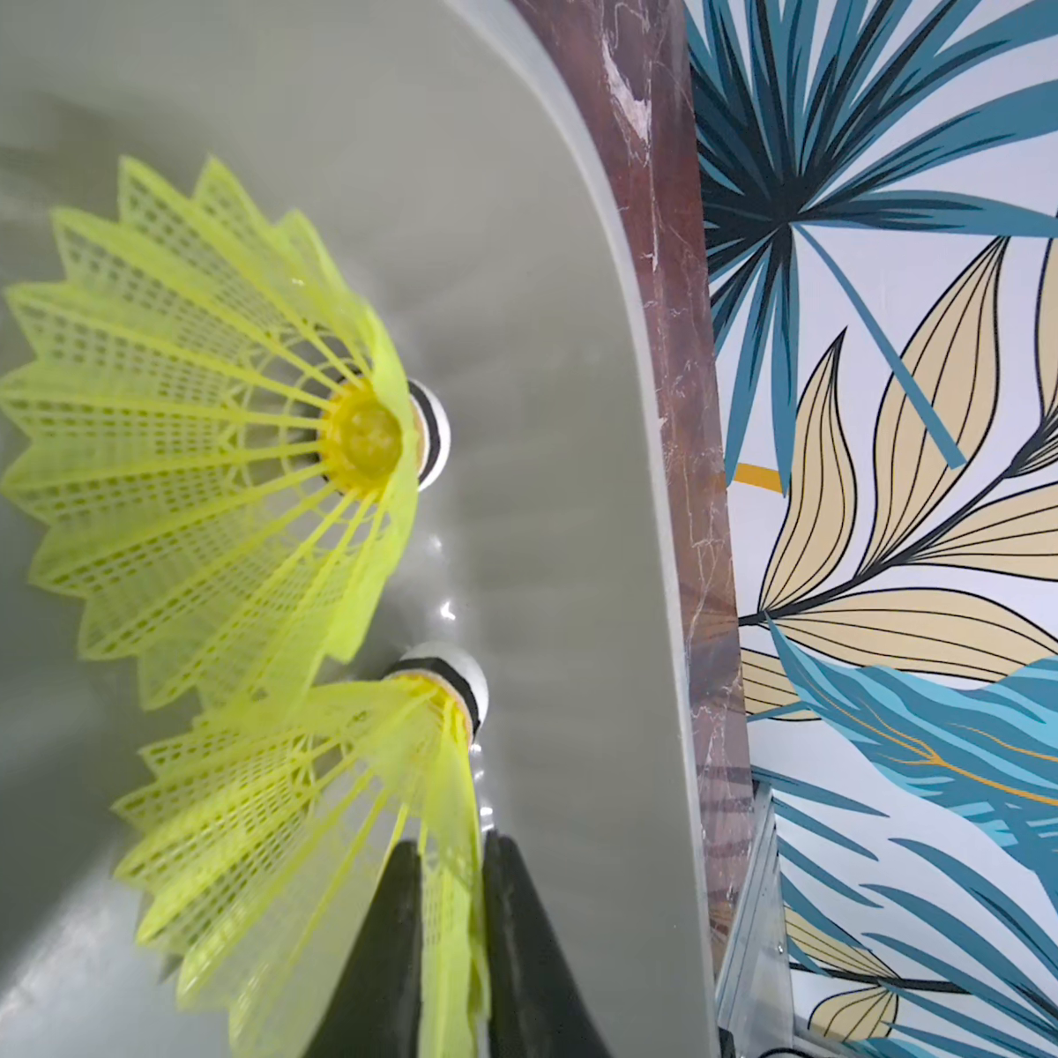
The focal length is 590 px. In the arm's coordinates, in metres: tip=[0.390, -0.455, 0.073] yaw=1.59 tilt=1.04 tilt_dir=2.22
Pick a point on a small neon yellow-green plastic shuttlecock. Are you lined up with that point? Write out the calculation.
Small neon yellow-green plastic shuttlecock: pixel (274, 813)
Going straight down, the gripper lands at: (288, 804)
Gap right in the picture: about -0.002 m
Gap up in the picture: about -0.001 m
Picture right, in the arm's axes = (cos(yaw), sin(yaw)) = (cos(1.59), sin(1.59)) = (-0.019, 1.000)
Picture up, in the arm's axes = (-sin(yaw), cos(yaw)) = (-1.000, -0.019)
Move = gap right * picture right + gap up * picture up = -0.002 * (-0.019, 1.000) + (-0.001) * (-1.000, -0.019) = (0.001, -0.002) m
Target = tip + move = (0.390, -0.455) + (0.001, -0.002) = (0.391, -0.457) m
Distance to move = sqrt(0.001^2 + (-0.002)^2) = 0.002 m
Lined up (within 0.02 m)? 0.002 < 0.02, so yes
